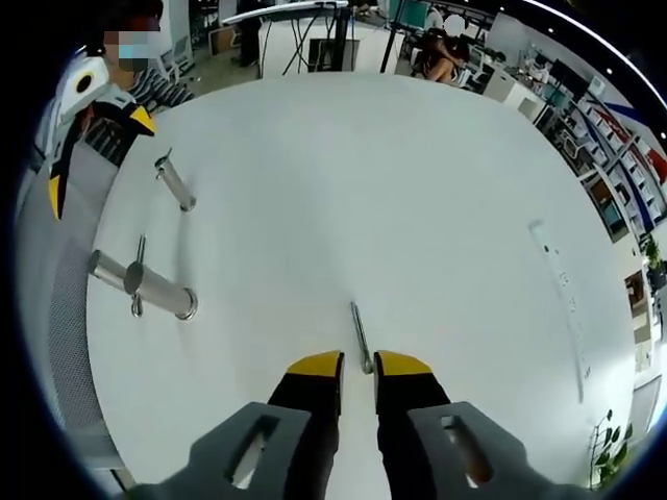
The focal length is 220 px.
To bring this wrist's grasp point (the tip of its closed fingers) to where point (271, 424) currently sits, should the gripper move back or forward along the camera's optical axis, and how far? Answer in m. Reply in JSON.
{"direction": "back", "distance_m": 0.073}

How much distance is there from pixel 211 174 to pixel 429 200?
232mm

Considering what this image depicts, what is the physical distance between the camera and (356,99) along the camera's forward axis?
29.1cm

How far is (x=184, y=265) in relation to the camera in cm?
15.0

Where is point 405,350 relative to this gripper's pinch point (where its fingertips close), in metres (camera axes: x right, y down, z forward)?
(0.038, 0.006, 0.020)

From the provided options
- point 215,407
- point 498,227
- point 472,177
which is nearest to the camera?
point 215,407

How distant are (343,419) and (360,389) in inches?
1.00

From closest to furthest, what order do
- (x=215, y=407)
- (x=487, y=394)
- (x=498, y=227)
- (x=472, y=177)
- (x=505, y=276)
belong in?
(x=215, y=407)
(x=487, y=394)
(x=505, y=276)
(x=498, y=227)
(x=472, y=177)

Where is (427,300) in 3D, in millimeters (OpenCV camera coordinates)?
(63, 35, 164)

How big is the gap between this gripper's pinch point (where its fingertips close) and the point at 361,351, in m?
0.018

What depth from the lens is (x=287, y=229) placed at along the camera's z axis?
17.5 cm

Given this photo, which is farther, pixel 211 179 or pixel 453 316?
pixel 211 179

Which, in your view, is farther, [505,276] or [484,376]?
[505,276]

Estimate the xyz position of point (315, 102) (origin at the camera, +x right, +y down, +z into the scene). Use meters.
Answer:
(-0.049, -0.231, 0.273)

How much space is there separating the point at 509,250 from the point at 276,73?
84.09 inches

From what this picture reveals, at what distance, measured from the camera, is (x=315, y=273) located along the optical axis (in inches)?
6.40

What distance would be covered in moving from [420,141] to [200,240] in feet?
0.923

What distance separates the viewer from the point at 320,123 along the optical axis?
247mm

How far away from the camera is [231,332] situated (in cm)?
13.5

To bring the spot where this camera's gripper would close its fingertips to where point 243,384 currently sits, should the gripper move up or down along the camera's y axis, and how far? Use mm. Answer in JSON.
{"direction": "down", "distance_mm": 26}

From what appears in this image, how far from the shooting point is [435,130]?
279 mm

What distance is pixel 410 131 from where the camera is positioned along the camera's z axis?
0.265 meters

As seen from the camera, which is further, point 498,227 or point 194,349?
point 498,227

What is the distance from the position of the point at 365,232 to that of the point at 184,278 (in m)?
0.157

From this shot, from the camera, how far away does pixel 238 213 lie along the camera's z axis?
0.176m

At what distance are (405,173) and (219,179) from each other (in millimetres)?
197

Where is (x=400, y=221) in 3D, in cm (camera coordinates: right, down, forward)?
(4.7, -3.1, 19.3)
